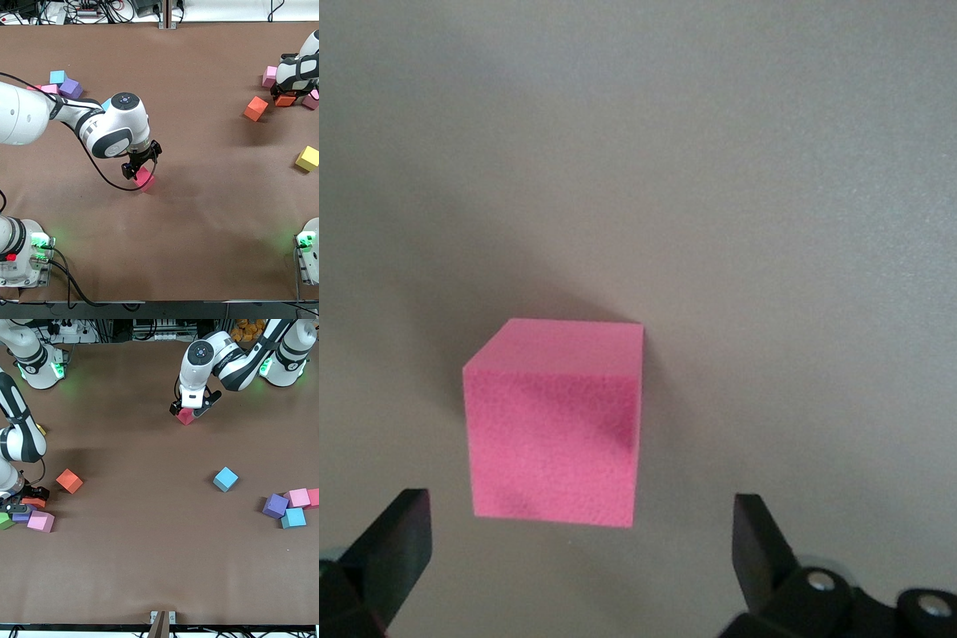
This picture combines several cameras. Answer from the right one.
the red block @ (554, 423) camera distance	16.7cm
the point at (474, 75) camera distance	19.5cm
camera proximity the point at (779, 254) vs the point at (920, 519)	the point at (779, 254)
